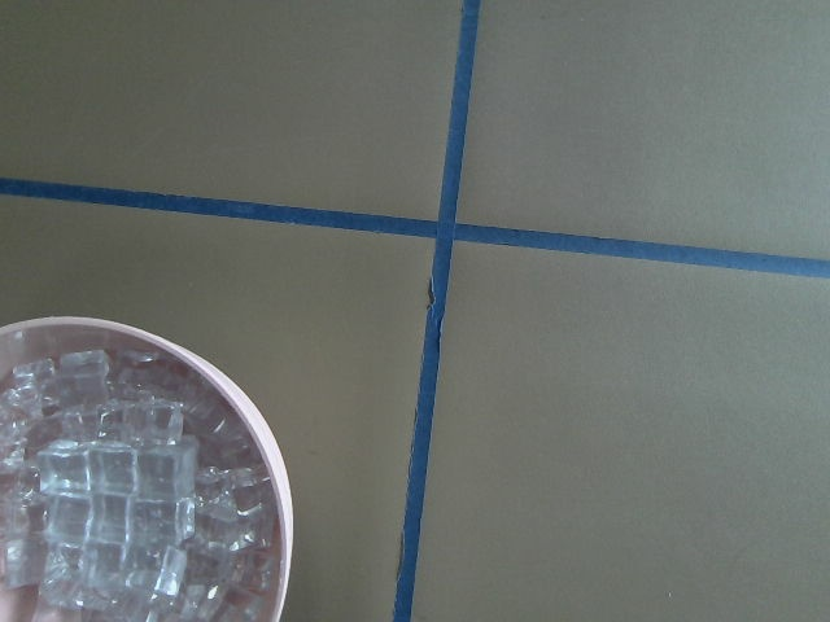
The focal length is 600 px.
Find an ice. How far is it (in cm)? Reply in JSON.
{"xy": [65, 460], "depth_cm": 30.3}
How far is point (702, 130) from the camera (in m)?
0.352
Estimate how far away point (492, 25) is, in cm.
35.9
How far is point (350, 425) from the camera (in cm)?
35.8
